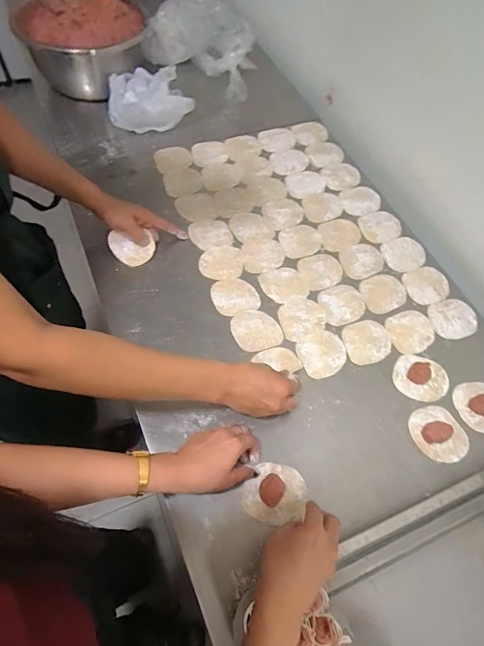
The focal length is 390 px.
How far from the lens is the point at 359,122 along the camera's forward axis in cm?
96.3

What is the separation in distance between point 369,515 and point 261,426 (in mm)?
182

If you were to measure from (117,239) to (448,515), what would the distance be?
2.133 feet

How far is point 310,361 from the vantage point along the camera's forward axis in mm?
605

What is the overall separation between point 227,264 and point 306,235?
164 mm

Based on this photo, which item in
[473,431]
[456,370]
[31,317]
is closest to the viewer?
[31,317]

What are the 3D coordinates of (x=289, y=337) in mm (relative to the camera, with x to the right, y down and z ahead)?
(77, 29, 626)

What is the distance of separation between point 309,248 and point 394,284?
16.5cm

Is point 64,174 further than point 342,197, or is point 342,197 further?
point 342,197

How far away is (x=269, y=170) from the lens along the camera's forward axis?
841 mm

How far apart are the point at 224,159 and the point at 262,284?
32.0 centimetres

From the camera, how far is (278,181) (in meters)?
0.83

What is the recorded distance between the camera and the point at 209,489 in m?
0.43

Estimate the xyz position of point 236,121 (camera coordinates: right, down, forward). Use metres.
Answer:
(-0.014, -0.451, 0.940)

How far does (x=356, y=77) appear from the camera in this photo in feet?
3.15

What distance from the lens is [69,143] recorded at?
86.4 centimetres

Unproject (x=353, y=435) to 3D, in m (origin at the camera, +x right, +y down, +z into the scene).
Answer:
(0.163, 0.168, 0.552)

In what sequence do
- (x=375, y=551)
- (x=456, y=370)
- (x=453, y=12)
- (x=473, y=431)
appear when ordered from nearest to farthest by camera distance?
(x=375, y=551), (x=473, y=431), (x=456, y=370), (x=453, y=12)

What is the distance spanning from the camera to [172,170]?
32.06 inches

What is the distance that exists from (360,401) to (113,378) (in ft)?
1.20

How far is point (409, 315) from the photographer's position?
2.187ft

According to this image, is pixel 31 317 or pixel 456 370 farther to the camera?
pixel 456 370

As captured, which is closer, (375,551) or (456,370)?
(375,551)
